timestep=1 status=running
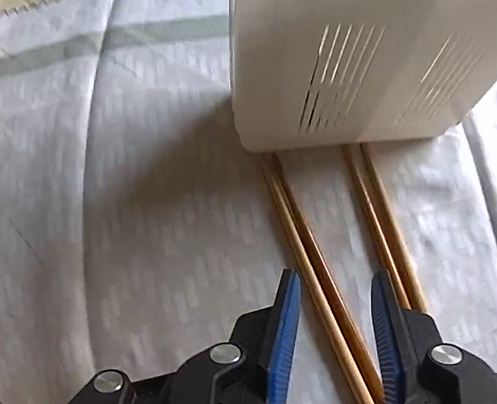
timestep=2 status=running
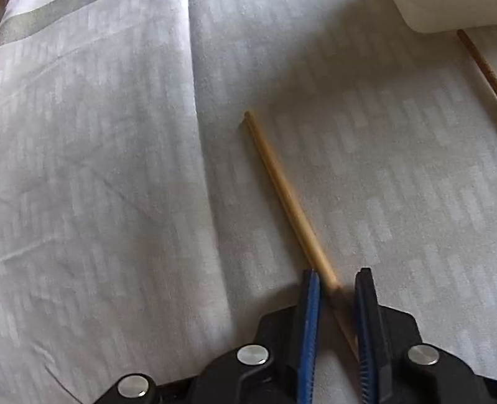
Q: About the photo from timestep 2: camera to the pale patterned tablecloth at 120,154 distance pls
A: The depth is 158 mm.
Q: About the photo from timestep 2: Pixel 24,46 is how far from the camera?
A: Estimated at 193 mm.
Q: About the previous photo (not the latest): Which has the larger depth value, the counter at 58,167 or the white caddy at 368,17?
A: The counter.
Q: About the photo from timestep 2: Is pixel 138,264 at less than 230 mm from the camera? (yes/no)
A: Yes.
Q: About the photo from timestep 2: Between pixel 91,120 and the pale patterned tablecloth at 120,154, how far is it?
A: roughly 26 mm
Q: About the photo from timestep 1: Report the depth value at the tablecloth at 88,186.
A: Close to 207 mm.
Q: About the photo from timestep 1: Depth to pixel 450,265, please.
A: I'd estimate 196 mm.
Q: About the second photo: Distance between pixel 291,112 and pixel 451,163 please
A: 65 mm
